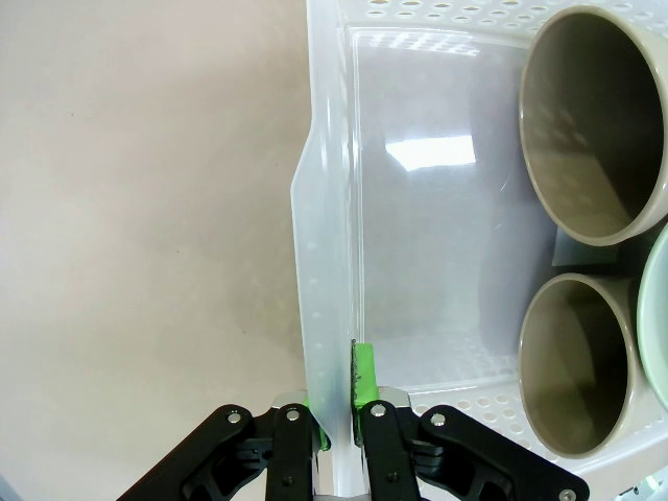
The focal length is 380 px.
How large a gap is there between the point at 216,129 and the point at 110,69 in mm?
63

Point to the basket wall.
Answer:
[324, 208]

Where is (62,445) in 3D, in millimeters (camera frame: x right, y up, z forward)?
(-219, -153, 221)

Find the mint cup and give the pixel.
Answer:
(660,324)

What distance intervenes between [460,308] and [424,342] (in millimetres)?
25

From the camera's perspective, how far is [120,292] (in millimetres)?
176

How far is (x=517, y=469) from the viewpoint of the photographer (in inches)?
2.82

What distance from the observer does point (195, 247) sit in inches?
6.62

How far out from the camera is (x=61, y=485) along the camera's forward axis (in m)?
0.244

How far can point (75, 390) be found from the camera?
0.200 m

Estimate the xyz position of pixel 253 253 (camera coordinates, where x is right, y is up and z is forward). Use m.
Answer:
(-0.037, 0.001, 0.170)

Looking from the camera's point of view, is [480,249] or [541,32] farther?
[480,249]

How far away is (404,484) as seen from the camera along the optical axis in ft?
0.234

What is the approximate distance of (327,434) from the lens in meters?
0.103

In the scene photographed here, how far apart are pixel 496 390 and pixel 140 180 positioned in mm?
215

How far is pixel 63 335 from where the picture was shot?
186 mm

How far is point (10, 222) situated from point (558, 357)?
0.306 meters

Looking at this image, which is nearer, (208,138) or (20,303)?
(208,138)

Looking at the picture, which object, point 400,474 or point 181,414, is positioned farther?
point 181,414
